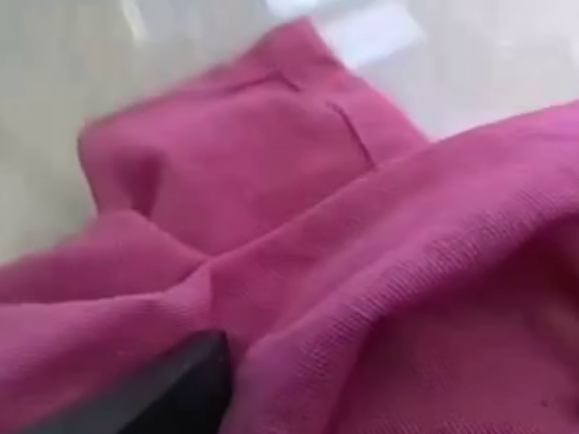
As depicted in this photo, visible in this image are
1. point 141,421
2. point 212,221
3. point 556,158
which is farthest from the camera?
point 212,221

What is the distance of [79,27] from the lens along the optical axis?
0.157 metres

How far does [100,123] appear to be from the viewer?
140 millimetres

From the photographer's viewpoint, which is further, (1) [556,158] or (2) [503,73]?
(2) [503,73]

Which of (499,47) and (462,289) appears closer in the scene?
(462,289)

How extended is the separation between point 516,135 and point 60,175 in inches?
3.67

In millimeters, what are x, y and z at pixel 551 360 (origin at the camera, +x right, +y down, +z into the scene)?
(42, 23, 94)

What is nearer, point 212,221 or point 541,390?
point 541,390

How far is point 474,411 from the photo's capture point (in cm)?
9.0

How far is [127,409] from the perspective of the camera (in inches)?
3.00

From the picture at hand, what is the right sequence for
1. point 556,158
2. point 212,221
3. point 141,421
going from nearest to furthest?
point 141,421 → point 556,158 → point 212,221

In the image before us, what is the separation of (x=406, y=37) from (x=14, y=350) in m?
0.097

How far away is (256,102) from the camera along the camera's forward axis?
13.3cm

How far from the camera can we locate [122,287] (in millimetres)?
119

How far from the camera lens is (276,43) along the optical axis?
0.460ft

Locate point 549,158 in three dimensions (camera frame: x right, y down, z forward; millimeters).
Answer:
(42, -10, 98)

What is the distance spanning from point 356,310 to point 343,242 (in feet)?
0.071

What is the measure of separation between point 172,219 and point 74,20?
0.065 meters

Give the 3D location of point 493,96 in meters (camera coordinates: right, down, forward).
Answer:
(0.041, -0.024, 0.123)

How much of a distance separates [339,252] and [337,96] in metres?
0.037

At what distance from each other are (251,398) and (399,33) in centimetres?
8.4

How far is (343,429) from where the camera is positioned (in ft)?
0.306

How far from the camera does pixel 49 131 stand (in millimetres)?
145
